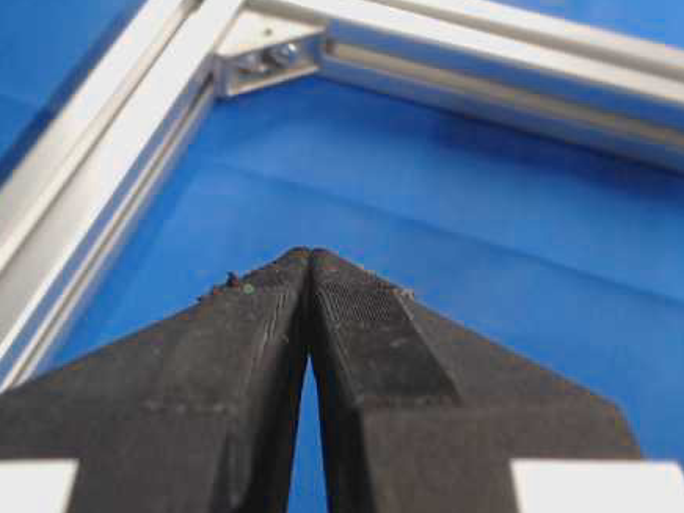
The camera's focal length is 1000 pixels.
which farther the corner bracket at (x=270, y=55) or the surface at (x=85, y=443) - The corner bracket at (x=270, y=55)
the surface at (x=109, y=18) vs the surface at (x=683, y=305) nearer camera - The surface at (x=683, y=305)
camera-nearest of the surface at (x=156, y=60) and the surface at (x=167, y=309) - The surface at (x=167, y=309)
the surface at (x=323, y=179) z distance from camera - 33 centimetres
